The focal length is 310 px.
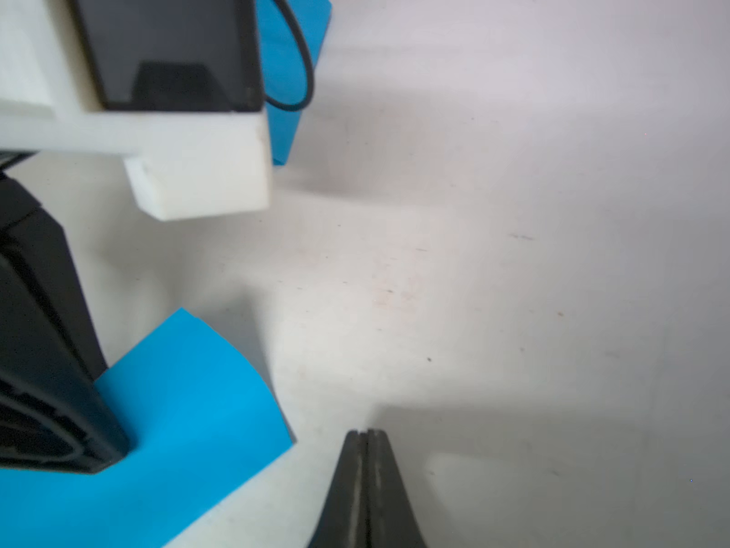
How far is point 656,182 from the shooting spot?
0.390ft

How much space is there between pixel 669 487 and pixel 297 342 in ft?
0.394

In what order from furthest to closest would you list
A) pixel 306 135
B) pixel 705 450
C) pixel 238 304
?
1. pixel 306 135
2. pixel 238 304
3. pixel 705 450

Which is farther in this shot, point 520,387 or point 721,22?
point 721,22

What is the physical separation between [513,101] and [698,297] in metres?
0.100

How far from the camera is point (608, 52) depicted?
0.145m

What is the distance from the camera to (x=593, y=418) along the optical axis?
96 mm

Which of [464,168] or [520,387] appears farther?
[464,168]

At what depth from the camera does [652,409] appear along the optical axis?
9.4 centimetres

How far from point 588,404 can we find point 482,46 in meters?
0.160

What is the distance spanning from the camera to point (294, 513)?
0.330 ft

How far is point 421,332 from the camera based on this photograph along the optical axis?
0.371ft

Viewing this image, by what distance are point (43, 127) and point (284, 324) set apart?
0.280 feet

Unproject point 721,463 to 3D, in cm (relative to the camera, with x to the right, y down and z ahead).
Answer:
(9.9, 4.9, 8.7)

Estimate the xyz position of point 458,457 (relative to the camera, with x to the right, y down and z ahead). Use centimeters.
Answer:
(3.0, 5.4, 9.9)

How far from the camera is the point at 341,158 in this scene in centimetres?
14.8

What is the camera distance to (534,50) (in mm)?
153

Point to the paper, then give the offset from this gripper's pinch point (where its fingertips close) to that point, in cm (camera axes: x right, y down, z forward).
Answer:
[184, 413], offset (-6.4, -0.4, 1.3)
